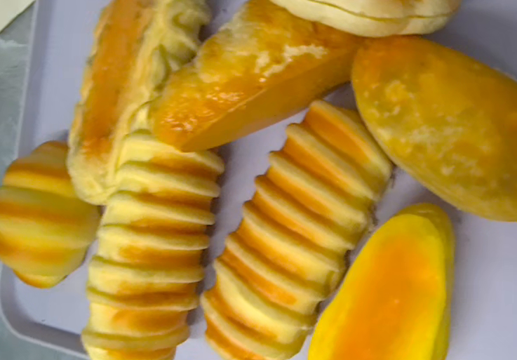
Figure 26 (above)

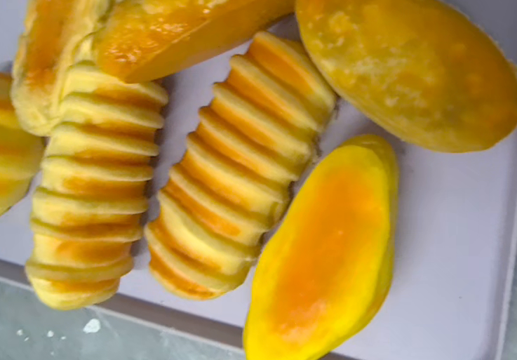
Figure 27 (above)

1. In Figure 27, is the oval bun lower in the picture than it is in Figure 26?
no
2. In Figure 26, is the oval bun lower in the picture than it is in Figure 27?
yes
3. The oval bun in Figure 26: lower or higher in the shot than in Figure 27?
lower
